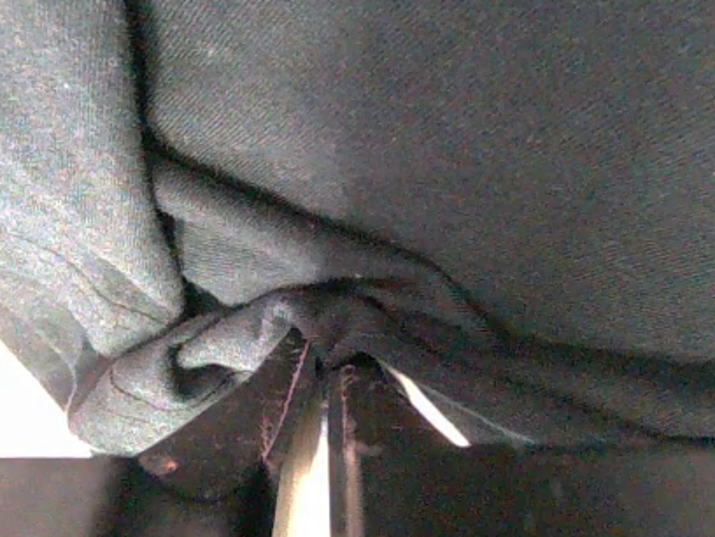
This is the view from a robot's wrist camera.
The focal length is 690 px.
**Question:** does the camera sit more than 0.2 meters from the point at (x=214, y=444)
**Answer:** No

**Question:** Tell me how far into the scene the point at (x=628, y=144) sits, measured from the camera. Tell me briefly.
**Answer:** I'd say 0.090 meters.

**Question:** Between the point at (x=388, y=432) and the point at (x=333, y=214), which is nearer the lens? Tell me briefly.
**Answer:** The point at (x=388, y=432) is nearer the lens.

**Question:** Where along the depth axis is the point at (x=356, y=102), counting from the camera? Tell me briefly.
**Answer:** 0.101 meters, roughly.

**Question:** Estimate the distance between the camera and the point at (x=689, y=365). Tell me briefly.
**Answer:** Around 0.120 meters.

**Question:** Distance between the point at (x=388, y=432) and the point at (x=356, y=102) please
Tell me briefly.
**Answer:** Just about 0.047 meters.

